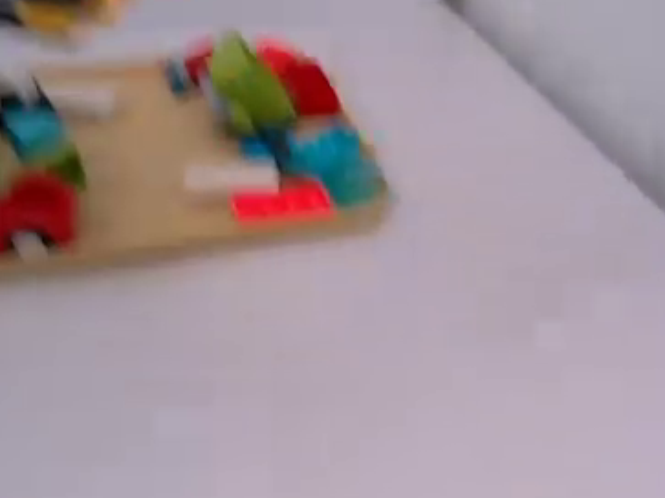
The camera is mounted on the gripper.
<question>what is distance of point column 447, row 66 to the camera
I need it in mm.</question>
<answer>706 millimetres.</answer>
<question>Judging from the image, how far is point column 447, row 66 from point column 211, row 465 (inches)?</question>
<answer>19.3 inches.</answer>
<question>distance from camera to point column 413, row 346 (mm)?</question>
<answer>405 millimetres.</answer>
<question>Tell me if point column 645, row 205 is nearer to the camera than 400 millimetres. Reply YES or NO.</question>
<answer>NO.</answer>
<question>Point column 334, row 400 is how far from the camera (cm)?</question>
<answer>37.3 centimetres.</answer>
